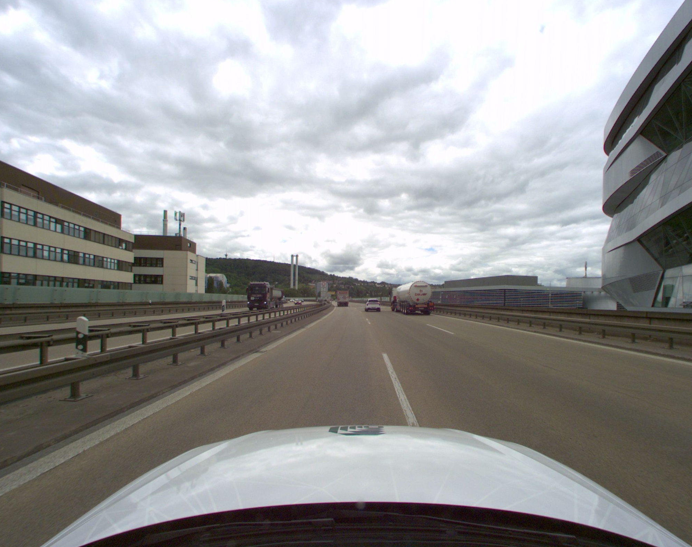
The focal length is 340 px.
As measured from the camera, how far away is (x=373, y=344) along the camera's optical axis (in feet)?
37.5

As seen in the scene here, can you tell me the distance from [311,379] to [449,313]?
2967 centimetres

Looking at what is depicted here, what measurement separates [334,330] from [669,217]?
140ft

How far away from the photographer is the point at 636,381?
19.5 feet

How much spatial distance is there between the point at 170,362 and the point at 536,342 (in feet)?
37.4

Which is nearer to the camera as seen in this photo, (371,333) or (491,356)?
(491,356)

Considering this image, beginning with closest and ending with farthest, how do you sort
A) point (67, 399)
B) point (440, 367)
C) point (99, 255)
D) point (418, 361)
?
1. point (67, 399)
2. point (440, 367)
3. point (418, 361)
4. point (99, 255)

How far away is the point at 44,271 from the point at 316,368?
190 ft

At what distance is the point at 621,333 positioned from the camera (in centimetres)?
1255

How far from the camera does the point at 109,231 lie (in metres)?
63.6

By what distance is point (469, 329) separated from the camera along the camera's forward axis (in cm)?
1675

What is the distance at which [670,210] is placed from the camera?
120 ft

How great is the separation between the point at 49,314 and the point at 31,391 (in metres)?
21.3

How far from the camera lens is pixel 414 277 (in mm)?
32016

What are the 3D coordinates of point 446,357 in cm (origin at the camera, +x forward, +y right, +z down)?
(873, 270, 221)

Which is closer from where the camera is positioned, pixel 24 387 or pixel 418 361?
pixel 24 387

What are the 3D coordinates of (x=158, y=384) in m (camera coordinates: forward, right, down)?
(5.78, -3.26, 1.92)

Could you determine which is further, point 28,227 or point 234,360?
point 28,227

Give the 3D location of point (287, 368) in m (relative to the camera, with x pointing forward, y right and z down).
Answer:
(7.47, -1.32, 2.13)

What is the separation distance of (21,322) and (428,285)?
29.2 m

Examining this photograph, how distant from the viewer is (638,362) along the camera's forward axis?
7.76 metres

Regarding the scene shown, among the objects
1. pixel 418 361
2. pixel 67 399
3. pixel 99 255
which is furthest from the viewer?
pixel 99 255

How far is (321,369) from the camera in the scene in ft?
23.9
